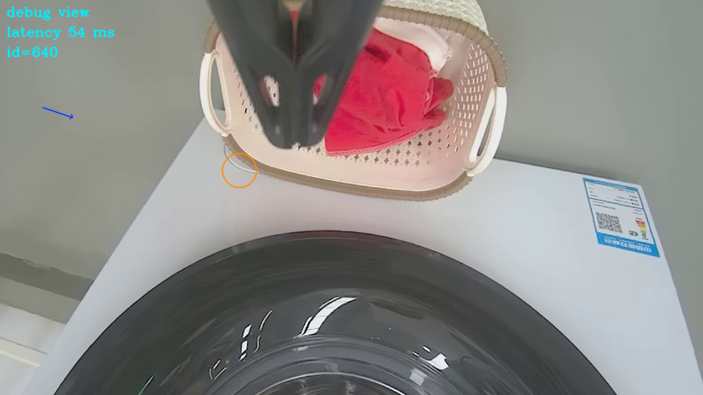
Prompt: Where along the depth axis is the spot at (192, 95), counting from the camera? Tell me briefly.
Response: Around 0.634m.

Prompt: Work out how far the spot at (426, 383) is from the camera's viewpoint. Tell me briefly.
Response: Somewhere near 0.421m.

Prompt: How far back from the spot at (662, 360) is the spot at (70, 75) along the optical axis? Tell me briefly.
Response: 0.217m behind.

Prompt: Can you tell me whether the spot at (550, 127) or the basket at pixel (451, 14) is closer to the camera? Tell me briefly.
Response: Should be the basket at pixel (451, 14).

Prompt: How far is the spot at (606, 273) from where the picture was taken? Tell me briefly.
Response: About 0.493m from the camera.

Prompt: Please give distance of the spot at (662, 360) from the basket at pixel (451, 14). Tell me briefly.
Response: Around 0.365m, point to point.

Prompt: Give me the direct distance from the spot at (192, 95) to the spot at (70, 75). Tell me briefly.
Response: Straight line: 0.208m.

